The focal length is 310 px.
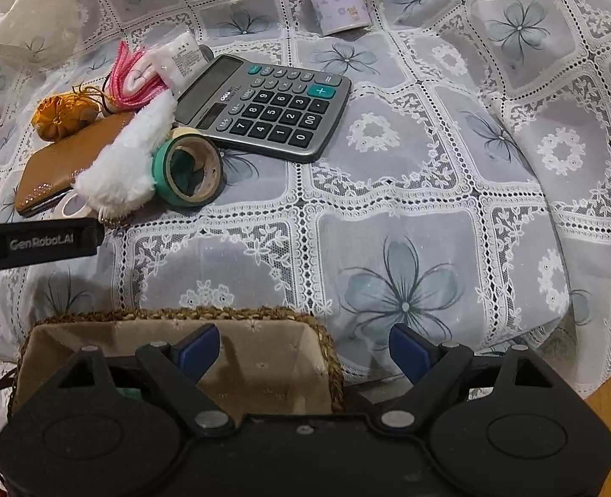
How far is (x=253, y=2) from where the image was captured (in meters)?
0.33

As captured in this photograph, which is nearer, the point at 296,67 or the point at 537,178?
the point at 537,178

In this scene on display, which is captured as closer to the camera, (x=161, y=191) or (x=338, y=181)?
(x=161, y=191)

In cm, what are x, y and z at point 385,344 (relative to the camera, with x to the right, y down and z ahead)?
(4.8, 5.7, 18.1)

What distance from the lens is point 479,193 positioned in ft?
0.63

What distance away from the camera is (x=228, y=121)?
23.9 centimetres

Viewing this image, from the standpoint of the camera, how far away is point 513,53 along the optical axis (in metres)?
0.21

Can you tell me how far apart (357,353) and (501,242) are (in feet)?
0.39

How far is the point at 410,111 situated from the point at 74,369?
0.27 metres

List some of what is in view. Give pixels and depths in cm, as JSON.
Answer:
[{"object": "green tape roll", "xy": [188, 169], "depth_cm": 21.0}, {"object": "pink tasselled soft toy", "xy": [134, 81], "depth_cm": 24.4}, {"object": "grey calculator", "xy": [268, 106], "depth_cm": 24.5}, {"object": "orange fabric pumpkin charm", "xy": [64, 112], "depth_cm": 22.0}, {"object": "lilac bottle", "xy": [336, 0], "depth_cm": 28.7}, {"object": "brown wallet", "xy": [69, 161], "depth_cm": 23.0}]

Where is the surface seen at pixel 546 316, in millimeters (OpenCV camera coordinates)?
(169, 48, 173)

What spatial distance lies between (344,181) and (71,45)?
517 millimetres

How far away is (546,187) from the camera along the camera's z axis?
7.59 inches

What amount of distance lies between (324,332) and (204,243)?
0.09 metres

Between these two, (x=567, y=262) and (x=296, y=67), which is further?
(x=296, y=67)

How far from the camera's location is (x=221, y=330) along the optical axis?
17.7 centimetres

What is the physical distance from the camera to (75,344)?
18.3cm

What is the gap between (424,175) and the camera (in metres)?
0.21
